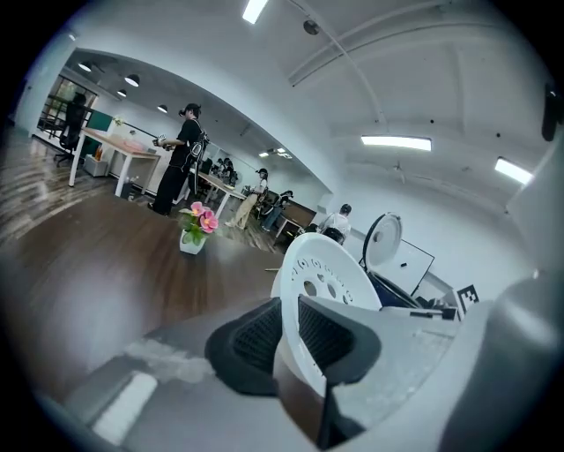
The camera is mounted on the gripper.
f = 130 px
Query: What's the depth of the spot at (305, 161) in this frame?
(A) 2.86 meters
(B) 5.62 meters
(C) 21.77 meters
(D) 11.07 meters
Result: A
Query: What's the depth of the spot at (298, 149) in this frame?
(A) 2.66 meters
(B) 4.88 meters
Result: A
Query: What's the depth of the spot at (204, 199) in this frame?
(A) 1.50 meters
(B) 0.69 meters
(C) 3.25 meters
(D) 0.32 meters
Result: C
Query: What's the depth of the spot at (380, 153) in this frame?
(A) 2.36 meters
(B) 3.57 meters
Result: A
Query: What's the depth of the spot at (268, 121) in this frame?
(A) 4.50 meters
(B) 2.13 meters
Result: B
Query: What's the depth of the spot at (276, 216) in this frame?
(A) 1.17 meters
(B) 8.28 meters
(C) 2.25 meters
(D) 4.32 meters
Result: D
